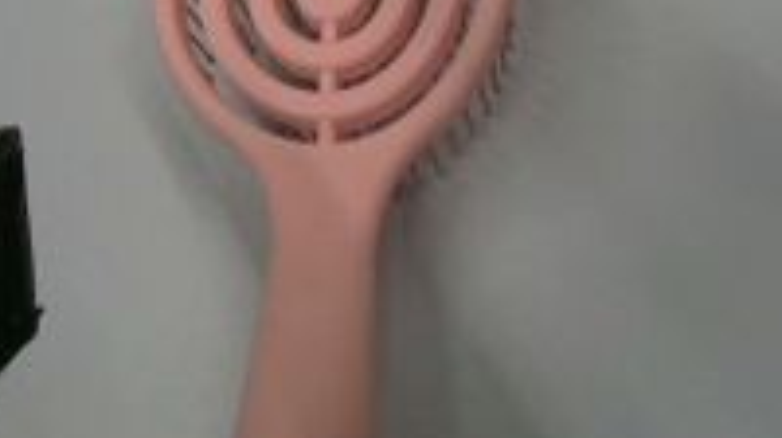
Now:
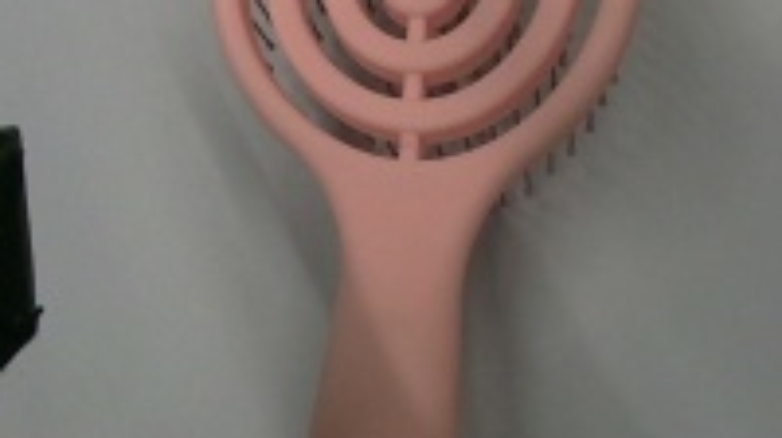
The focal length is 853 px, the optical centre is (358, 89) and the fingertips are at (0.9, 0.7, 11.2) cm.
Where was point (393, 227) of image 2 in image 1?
[314, 201]
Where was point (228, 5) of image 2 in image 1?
[168, 20]
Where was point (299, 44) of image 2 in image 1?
[229, 51]
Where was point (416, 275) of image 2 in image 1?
[334, 243]
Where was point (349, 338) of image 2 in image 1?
[277, 298]
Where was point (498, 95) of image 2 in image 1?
[399, 82]
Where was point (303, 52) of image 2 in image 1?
[233, 58]
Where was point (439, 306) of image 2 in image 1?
[356, 271]
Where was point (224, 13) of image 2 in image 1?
[164, 27]
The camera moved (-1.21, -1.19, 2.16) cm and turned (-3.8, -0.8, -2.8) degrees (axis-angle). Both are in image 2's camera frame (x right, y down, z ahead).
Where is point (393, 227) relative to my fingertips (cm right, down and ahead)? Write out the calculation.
Same point in image 1: (314, 201)
Lens distortion: small
With the camera's turn undone = (314, 201) rotated by (3.8, 0.8, 2.8) degrees = (322, 142)
Shift in y = 142 - 227 = -85 px
Pixels from centre = 142 - 89 = 53 px
Depth = (focal length * move down - pixels from centre * move ahead) / shift = (853 * (-1.19) - 53 * 2.16) / (-85) = (-1015.07 - 114.48) / (-85) = -1129.55 / (-85) = 13.3 cm
Right of the camera = (x - centre x) * depth / focal length = (393 - 358) * 13.3 / 853 = 0.5 cm
Down from the camera = (y - centre y) * depth / focal length = (227 - 89) * 13.3 / 853 = 2.2 cm
From the fingertips = (right, down, depth) - fingertips = (0.5, 2.2, 13.3) - (0.9, 0.7, 11.2) = (-0.4, 1.5, 2.1) cm
Between the fingers? no
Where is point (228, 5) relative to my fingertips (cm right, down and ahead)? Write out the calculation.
Same point in image 1: (168, 20)
Lens distortion: small
With the camera's turn undone = (168, 20) rotated by (3.8, 0.8, 2.8) degrees = (184, -46)
Shift in y = -46 - 5 = -51 px
Pixels from centre = -46 - 89 = -135 px
Depth = (focal length * move down - pixels from centre * move ahead) / shift = (853 * (-1.19) - (-135) * 2.16) / (-51) = (-1015.07 - (-291.6)) / (-51) = -723.47 / (-51) = 14.2 cm
Right of the camera = (x - centre x) * depth / focal length = (228 - 358) * 14.2 / 853 = -2.2 cm
Down from the camera = (y - centre y) * depth / focal length = (5 - 89) * 14.2 / 853 = -1.4 cm
From the fingertips = (right, down, depth) - fingertips = (-2.2, -1.4, 14.2) - (0.9, 0.7, 11.2) = (-3.1, -2.1, 3.0) cm
Between the fingers? no
